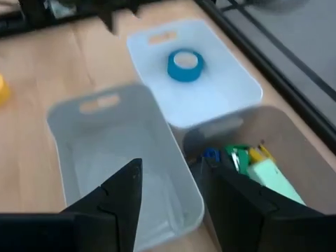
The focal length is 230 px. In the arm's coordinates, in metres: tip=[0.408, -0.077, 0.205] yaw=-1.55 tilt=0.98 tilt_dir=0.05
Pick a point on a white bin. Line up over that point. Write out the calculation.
White bin: at (225, 91)
Going straight down, the gripper lands at: (164, 239)
Offset right in the image ≈ 0.107 m
Offset up in the image ≈ 0.217 m
Image right, in the arm's axes = (cos(yaw), sin(yaw)) = (cos(-1.55), sin(-1.55)) = (0.021, -1.000)
Image up, in the arm's axes = (-sin(yaw), cos(yaw)) = (1.000, 0.021)
Move = offset right × image right + offset up × image up = 0.107 × (0.021, -1.000) + 0.217 × (1.000, 0.021) = (0.219, -0.102) m
Goal = tip + move = (0.408, -0.077) + (0.219, -0.102) = (0.627, -0.179) m
Length of the move = √(0.219² + (-0.102)²) = 0.242 m
Lined up already (within 0.02 m)? 0.242 ≥ 0.02, so no
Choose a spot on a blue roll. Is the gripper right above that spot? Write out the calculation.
Blue roll: at (185, 64)
Going straight down, the gripper lands at: (164, 239)
Offset right in the image ≈ 0.046 m
Offset up in the image ≈ 0.270 m
Image right, in the arm's axes = (cos(yaw), sin(yaw)) = (cos(-1.55), sin(-1.55)) = (0.021, -1.000)
Image up, in the arm's axes = (-sin(yaw), cos(yaw)) = (1.000, 0.021)
Move = offset right × image right + offset up × image up = 0.046 × (0.021, -1.000) + 0.270 × (1.000, 0.021) = (0.271, -0.040) m
Goal = tip + move = (0.408, -0.077) + (0.271, -0.040) = (0.679, -0.117) m
Length of the move = √(0.271² + (-0.040)²) = 0.274 m
Lined up (within 0.02 m)? 0.274 ≥ 0.02, so no
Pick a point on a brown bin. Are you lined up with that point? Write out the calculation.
Brown bin: at (316, 161)
Going straight down, the gripper lands at: (164, 239)
Offset right in the image ≈ 0.173 m
Offset up in the image ≈ 0.069 m
Image right, in the arm's axes = (cos(yaw), sin(yaw)) = (cos(-1.55), sin(-1.55)) = (0.021, -1.000)
Image up, in the arm's axes = (-sin(yaw), cos(yaw)) = (1.000, 0.021)
Move = offset right × image right + offset up × image up = 0.173 × (0.021, -1.000) + 0.069 × (1.000, 0.021) = (0.073, -0.172) m
Goal = tip + move = (0.408, -0.077) + (0.073, -0.172) = (0.481, -0.249) m
Length of the move = √(0.073² + (-0.172)²) = 0.187 m
Lined up (within 0.02 m)? 0.187 ≥ 0.02, so no
